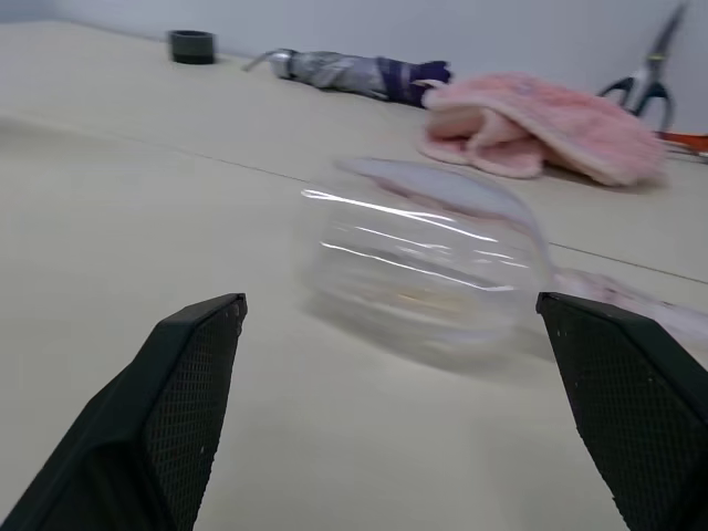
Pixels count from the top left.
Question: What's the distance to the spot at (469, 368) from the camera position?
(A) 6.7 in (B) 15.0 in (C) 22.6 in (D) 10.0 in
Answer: A

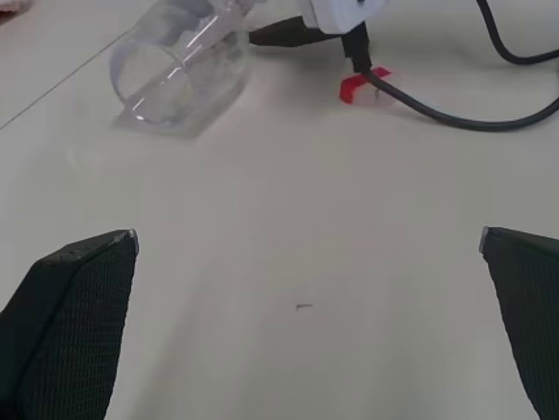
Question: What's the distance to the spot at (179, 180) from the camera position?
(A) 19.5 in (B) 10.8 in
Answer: B

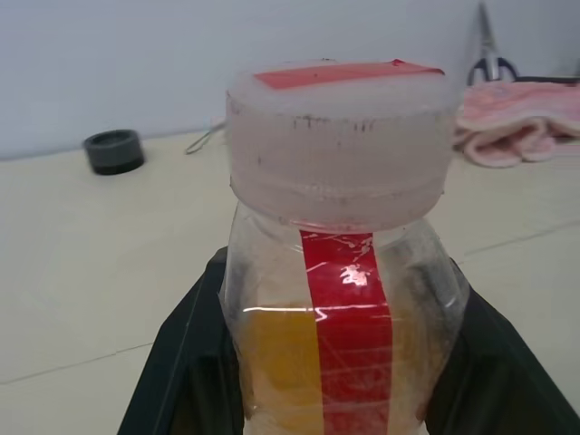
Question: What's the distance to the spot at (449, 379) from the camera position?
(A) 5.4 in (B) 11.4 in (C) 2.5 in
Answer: C

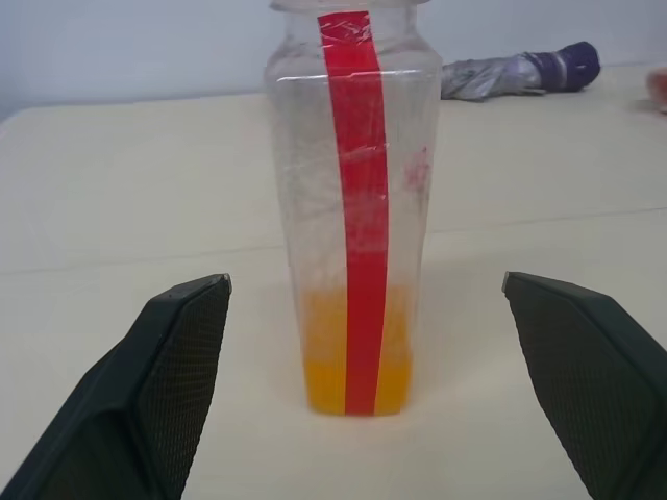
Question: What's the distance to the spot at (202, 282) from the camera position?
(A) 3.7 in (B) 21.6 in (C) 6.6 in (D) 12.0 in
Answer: A

